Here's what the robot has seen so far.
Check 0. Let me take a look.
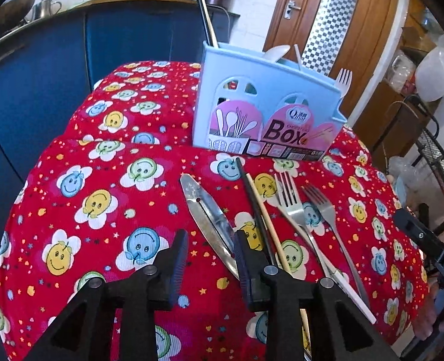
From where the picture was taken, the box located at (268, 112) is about 6.7 in away.
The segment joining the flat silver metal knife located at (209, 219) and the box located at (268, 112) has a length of 4.5 in.
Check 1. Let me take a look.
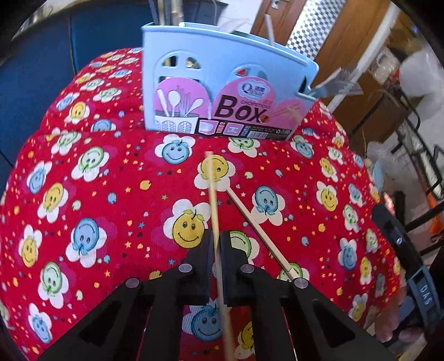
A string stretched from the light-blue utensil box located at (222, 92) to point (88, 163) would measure 5.5 in.
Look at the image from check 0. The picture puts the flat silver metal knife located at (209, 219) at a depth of 5.8 in.
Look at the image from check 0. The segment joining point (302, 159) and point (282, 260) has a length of 5.8 in.
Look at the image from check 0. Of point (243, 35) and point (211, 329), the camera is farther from point (243, 35).
